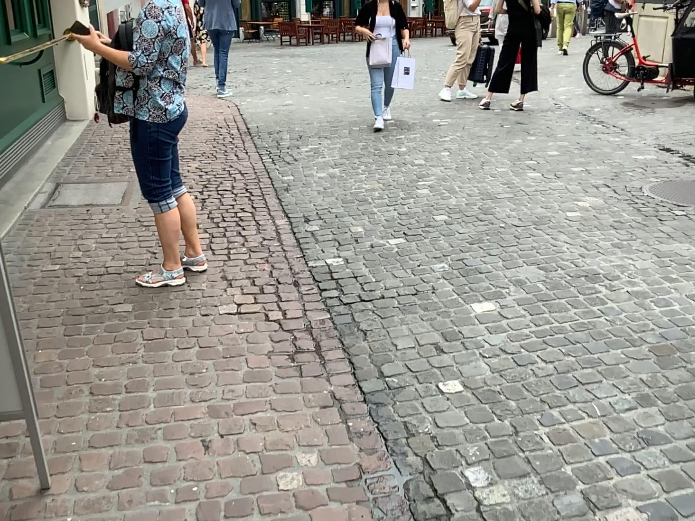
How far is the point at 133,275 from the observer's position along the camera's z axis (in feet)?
13.1

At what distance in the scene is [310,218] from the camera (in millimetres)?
4874

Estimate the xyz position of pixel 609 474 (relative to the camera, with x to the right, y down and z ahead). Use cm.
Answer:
(79, 65, 234)

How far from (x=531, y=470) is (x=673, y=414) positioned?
1.96ft

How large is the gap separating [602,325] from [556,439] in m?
0.90

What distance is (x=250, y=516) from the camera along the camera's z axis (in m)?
2.21

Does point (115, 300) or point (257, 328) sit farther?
point (115, 300)

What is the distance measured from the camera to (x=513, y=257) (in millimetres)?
4090

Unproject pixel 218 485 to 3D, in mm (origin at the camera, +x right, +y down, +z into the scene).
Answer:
(-394, 686, 2339)

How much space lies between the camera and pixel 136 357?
10.2ft

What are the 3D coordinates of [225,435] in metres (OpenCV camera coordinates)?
(-0.41, 0.59, 2.60)

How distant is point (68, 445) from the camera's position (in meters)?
2.50

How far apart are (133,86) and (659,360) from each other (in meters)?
2.58

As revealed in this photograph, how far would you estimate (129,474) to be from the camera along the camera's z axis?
237cm

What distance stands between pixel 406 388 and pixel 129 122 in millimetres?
1905

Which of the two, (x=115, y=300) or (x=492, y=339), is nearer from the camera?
(x=492, y=339)

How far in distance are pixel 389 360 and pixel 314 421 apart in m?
0.53

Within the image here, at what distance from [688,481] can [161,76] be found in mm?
2686

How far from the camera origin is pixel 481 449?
8.23 feet

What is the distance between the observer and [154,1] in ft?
11.1
